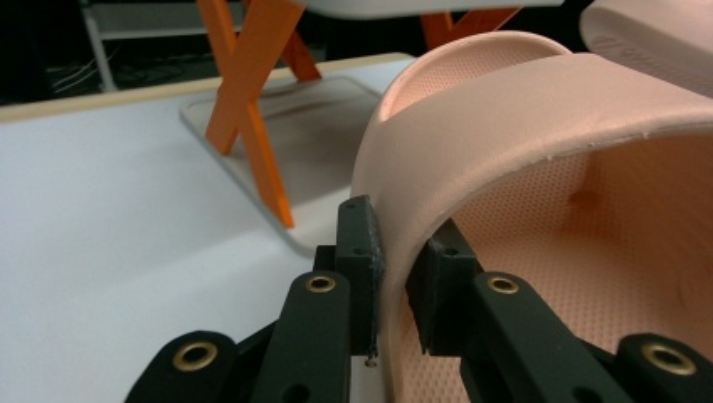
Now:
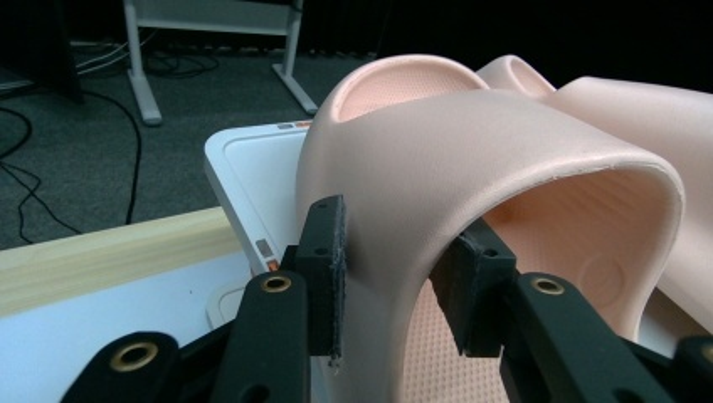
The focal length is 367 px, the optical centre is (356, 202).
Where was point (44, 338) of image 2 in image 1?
[55, 129]
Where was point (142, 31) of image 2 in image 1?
[106, 45]
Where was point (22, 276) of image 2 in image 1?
[31, 114]
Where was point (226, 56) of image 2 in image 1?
[191, 62]
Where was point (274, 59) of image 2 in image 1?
hidden
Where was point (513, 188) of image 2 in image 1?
moved
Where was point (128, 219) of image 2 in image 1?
hidden
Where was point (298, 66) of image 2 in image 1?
hidden
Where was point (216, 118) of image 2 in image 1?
hidden
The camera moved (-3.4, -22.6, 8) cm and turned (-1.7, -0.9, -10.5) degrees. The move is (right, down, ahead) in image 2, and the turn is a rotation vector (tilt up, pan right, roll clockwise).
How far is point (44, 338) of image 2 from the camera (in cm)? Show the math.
In image 1: (55, 129)
Lens distortion: small
With the camera's turn undone = (55, 129) rotated by (1.7, 0.9, 10.5) degrees = (81, 66)
Shift in y = 66 - 338 = -272 px
Pixels from centre = 66 - 202 = -136 px
Depth = (focal length * move down - pixels from centre * move ahead) / shift = (367 * (-22.6) - (-136) * 8) / (-272) = (-8294.2 - (-1088)) / (-272) = -7206.2 / (-272) = 26.5 cm
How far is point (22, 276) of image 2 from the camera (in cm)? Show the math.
In image 1: (31, 114)
Lens distortion: small
With the camera's turn undone = (31, 114) rotated by (1.7, 0.9, 10.5) degrees = (60, 46)
Shift in y = 46 - 276 = -230 px
Pixels from centre = 46 - 202 = -156 px
Depth = (focal length * move down - pixels from centre * move ahead) / shift = (367 * (-22.6) - (-156) * 8) / (-230) = (-8294.2 - (-1248)) / (-230) = -7046.2 / (-230) = 30.6 cm
